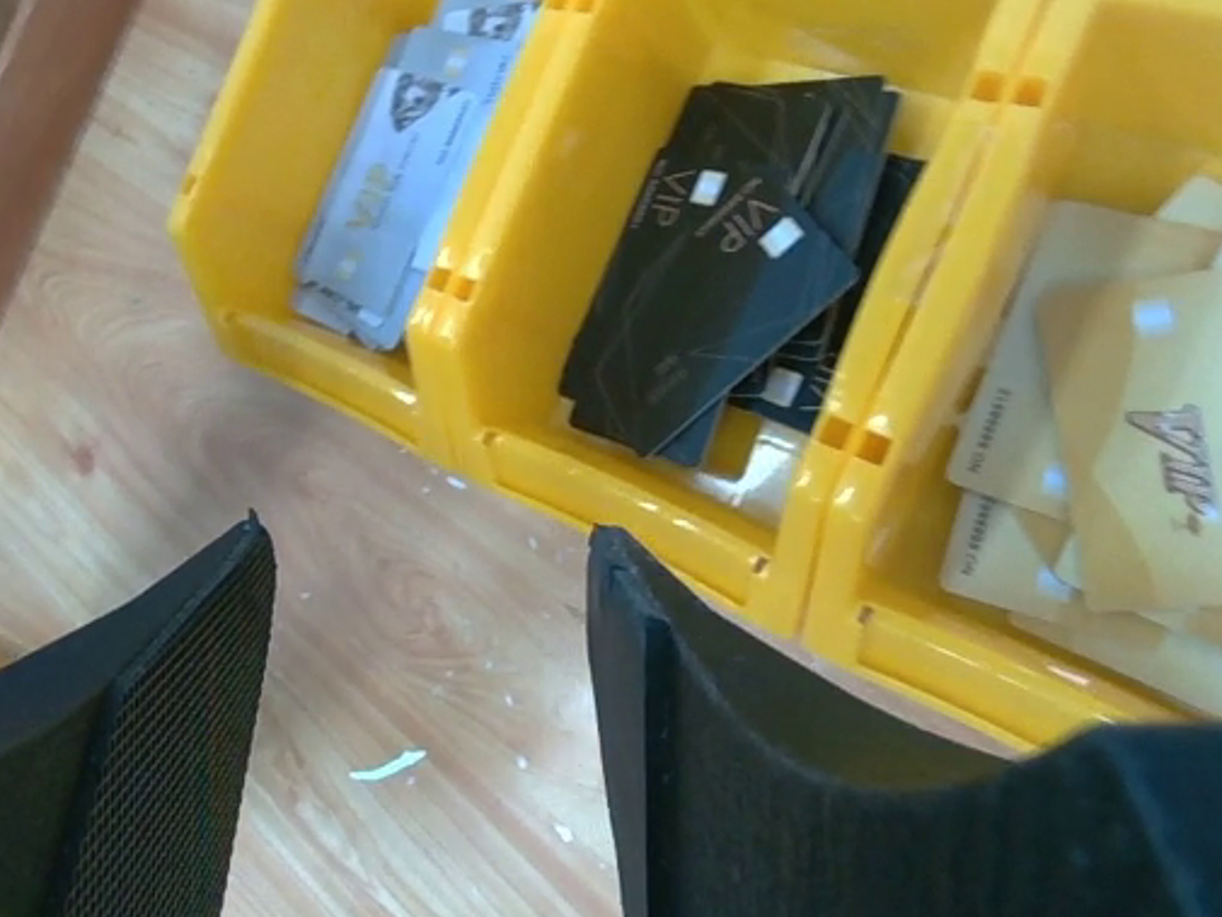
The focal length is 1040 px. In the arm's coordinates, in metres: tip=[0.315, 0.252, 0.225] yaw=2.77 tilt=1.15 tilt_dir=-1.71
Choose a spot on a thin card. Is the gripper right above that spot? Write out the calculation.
Thin card: at (1184, 431)
Where the gripper would land: (749, 606)
Offset right in the image ≈ 0.116 m
Offset up in the image ≈ 0.040 m
Image right, in the arm's axes = (cos(yaw), sin(yaw)) = (cos(2.77), sin(2.77)) = (-0.932, 0.363)
Image up, in the arm's axes = (-sin(yaw), cos(yaw)) = (-0.363, -0.932)
Move = offset right × image right + offset up × image up = 0.116 × (-0.932, 0.363) + 0.040 × (-0.363, -0.932) = (-0.123, 0.005) m
New position = tip + move = (0.315, 0.252) + (-0.123, 0.005) = (0.192, 0.257) m
Distance to move = √((-0.123)² + 0.005²) = 0.123 m
Lined up (within 0.02 m)? 0.123 ≥ 0.02, so no
